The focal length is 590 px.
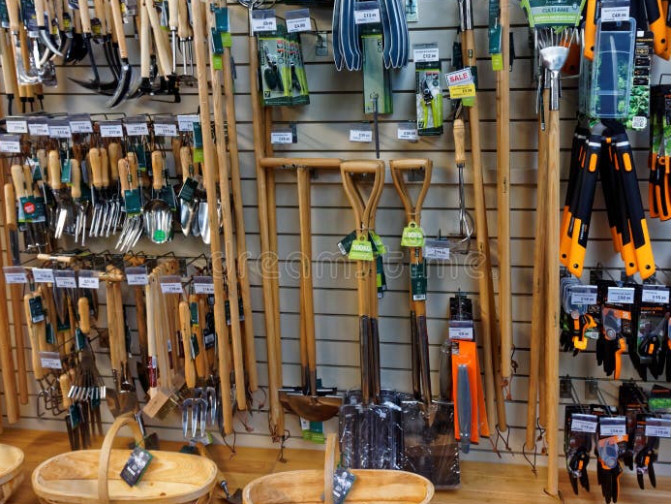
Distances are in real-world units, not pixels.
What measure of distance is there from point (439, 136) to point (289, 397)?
1333mm

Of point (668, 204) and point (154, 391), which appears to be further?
point (154, 391)

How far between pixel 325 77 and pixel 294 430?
166cm

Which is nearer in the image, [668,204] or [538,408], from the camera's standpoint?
[668,204]

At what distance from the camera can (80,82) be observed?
2.58 metres

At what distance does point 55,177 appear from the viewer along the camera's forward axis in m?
2.55

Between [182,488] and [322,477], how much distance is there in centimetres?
57

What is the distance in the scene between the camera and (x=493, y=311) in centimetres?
249

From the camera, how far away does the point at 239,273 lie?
2.63m

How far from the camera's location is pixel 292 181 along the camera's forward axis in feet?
8.75

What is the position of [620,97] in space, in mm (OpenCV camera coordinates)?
(1015, -551, 2090)

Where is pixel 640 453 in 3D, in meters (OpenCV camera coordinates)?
(1.25, 0.82, 2.40)

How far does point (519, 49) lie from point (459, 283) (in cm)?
100

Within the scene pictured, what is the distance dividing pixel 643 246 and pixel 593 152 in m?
0.40

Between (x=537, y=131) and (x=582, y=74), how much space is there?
299 mm

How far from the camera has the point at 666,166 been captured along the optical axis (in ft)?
7.13

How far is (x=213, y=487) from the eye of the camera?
240 cm

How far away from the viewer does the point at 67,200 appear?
2697 mm

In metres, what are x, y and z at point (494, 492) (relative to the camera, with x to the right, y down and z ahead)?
(0.68, 1.03, 2.53)

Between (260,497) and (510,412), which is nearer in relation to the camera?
(260,497)

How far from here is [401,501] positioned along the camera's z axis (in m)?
2.26
